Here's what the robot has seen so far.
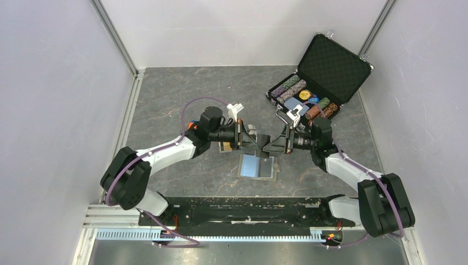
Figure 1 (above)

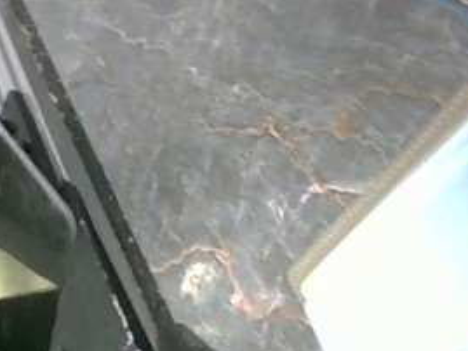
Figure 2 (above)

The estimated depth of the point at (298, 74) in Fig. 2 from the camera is 0.354 m.
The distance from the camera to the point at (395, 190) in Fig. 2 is 0.291 m.
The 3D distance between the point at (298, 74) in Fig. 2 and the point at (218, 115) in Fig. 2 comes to 0.058 m.
